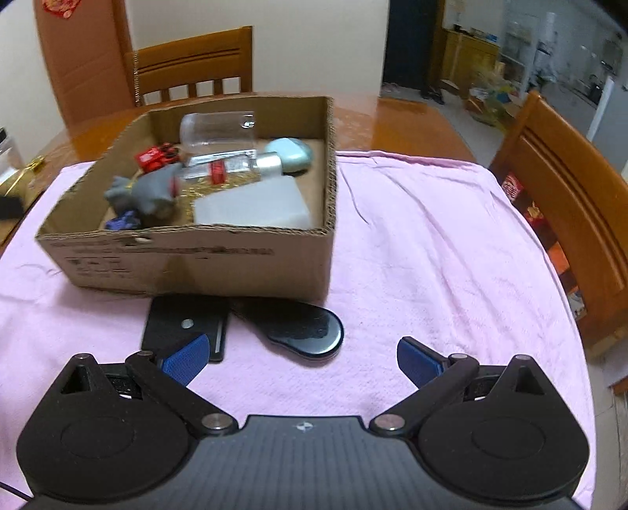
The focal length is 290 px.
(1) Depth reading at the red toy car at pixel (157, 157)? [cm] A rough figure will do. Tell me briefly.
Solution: 28cm from the camera.
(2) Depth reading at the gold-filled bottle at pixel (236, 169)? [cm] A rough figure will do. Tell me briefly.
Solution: 23cm from the camera.
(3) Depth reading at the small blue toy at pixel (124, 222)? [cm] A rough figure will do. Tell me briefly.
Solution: 22cm from the camera.
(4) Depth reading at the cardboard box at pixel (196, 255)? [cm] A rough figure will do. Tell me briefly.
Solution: 18cm from the camera.
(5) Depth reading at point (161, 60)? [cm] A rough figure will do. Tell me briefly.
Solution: 60cm from the camera.
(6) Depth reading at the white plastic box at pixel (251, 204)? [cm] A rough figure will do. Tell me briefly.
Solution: 21cm from the camera.
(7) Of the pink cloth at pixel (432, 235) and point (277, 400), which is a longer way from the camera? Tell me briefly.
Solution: the pink cloth at pixel (432, 235)
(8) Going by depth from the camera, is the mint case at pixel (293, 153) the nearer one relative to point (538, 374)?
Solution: no
